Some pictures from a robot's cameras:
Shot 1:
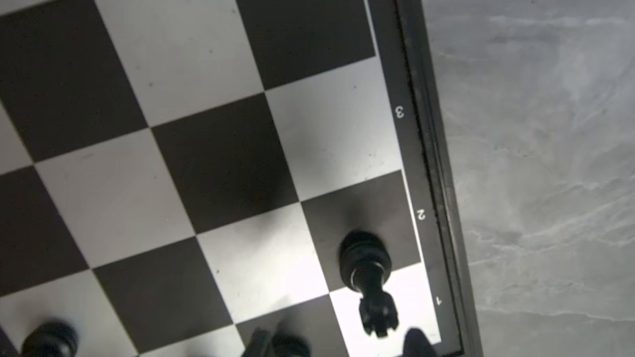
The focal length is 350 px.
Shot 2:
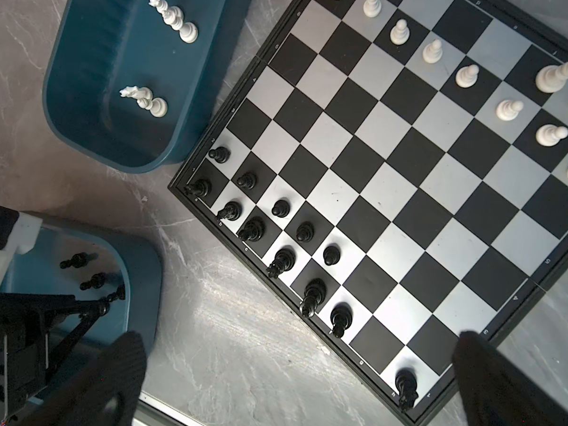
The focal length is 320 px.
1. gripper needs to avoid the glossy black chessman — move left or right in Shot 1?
right
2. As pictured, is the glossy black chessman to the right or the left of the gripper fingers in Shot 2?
right
